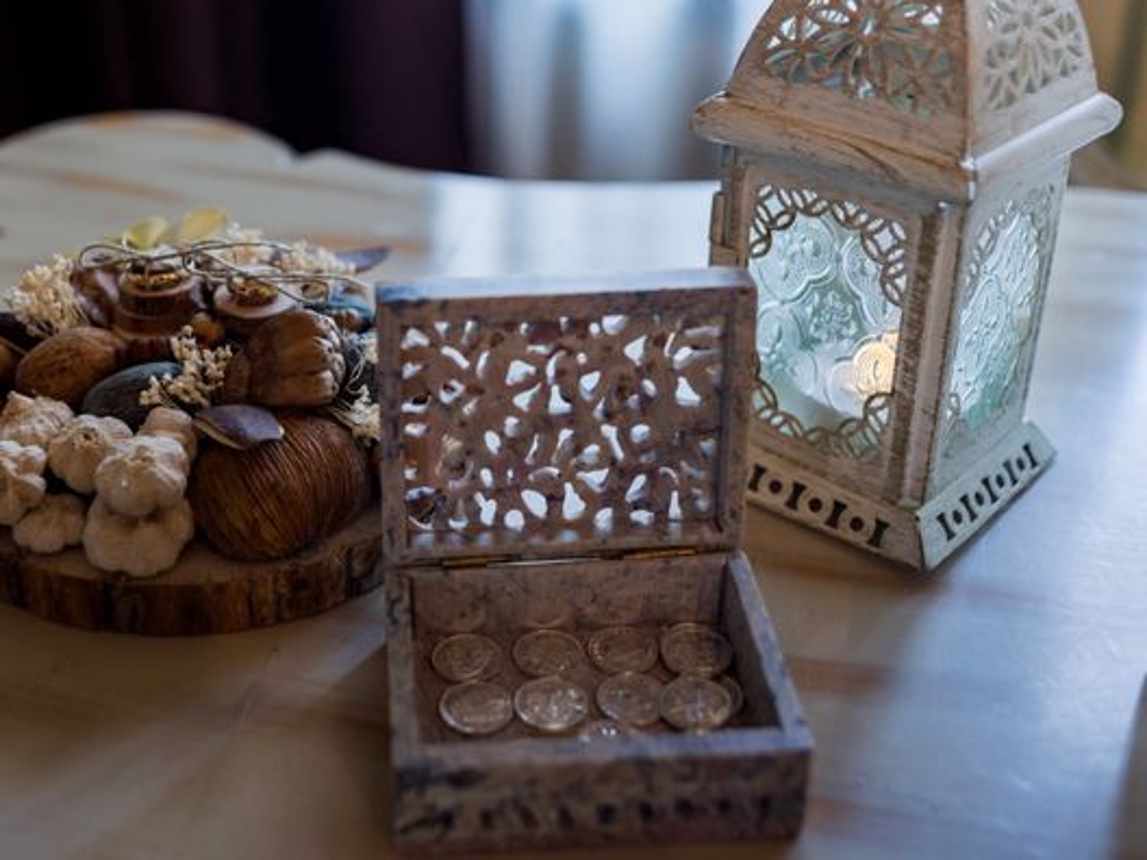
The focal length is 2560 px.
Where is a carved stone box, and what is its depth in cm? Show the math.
Position in the image: (574, 548)
Endpoints: (548, 283), (604, 839)
Span in the image = sqrt((604 - 548)^2 + (839 - 283)^2) = 559 px
Physical span: about 17.1 cm
Distance = focal length * physical span / span in the image = 2560 * 17.1 / 559 = 78.3 cm
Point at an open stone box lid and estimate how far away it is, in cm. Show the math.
Position in the image: (565, 415)
Endpoints: (383, 437), (748, 394)
Span in the image = sqrt((748 - 383)^2 + (437 - 394)^2) = 368 px
Physical span: about 11.3 cm
Distance = focal length * physical span / span in the image = 2560 * 11.3 / 368 = 78.6 cm
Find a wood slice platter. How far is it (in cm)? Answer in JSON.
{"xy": [174, 589], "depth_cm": 81.3}
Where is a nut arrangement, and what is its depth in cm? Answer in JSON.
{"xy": [164, 400], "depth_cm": 84.0}
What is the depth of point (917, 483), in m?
0.853
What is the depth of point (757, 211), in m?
0.856
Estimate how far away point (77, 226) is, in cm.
110.6
